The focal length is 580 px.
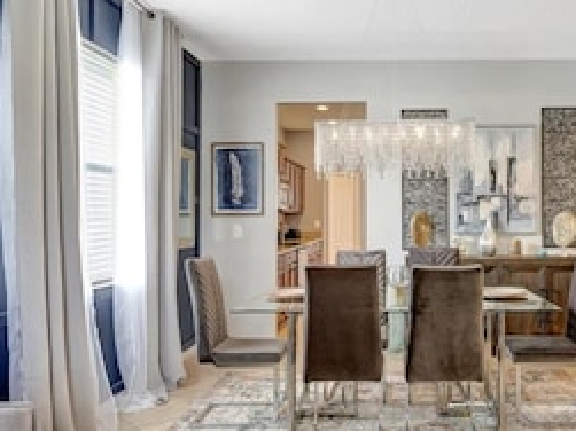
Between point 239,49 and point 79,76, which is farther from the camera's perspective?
point 239,49

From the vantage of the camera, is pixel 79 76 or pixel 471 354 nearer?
pixel 471 354

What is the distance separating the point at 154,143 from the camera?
180 inches

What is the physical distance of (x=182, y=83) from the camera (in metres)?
5.25

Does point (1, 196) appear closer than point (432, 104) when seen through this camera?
Yes

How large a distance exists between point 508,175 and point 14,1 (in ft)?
13.6

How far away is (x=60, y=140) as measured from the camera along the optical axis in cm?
329

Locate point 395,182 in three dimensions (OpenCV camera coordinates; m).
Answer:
(1.10, -0.33, 5.53)

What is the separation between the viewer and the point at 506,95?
5.35 meters

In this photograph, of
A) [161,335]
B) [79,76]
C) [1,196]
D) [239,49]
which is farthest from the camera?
[239,49]

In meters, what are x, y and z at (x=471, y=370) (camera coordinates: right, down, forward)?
(1.06, 0.88, 3.12)

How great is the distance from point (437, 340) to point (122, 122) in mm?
2690

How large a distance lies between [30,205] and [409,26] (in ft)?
9.90

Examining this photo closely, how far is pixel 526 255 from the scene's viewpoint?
507 cm

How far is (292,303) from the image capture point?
3611 millimetres

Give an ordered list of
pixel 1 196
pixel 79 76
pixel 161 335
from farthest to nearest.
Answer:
pixel 161 335 > pixel 79 76 > pixel 1 196

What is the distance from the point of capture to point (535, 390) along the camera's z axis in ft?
13.1

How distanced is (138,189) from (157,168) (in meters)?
0.31

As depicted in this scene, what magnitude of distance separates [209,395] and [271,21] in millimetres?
2860

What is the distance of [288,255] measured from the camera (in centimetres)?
694

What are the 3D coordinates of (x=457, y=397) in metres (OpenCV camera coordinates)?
(1.24, 1.31, 3.97)

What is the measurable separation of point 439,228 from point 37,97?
368 centimetres

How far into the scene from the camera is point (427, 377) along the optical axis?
3.18 metres
